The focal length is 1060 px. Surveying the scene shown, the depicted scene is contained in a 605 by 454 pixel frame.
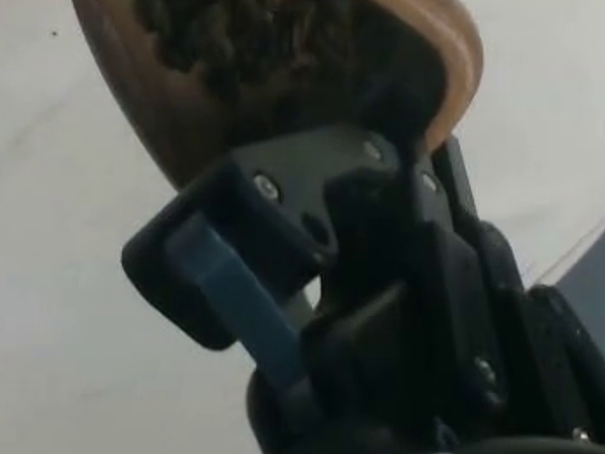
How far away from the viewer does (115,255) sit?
1.585 ft

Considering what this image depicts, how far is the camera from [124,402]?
57.1 centimetres

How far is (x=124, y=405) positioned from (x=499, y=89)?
257mm

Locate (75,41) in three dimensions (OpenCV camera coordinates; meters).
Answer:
(-0.083, -0.067, 0.391)

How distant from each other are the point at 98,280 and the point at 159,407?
12.8 centimetres

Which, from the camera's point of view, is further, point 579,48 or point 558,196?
point 558,196

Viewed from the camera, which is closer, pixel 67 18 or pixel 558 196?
pixel 67 18

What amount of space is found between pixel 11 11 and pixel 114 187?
4.02 inches

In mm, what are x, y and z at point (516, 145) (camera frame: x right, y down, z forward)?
(113, -42, 573)

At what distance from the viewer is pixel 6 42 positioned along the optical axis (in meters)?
0.377

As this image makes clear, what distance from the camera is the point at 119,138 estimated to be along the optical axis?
1.426ft

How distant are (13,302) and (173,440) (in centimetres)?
18.7

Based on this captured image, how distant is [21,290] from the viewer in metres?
0.469

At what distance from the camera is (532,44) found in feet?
1.705

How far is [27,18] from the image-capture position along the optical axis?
0.375 meters

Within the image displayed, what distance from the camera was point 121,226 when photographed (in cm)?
47.1

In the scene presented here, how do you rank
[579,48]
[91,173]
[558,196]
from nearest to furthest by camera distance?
1. [91,173]
2. [579,48]
3. [558,196]

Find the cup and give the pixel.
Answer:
[274,27]
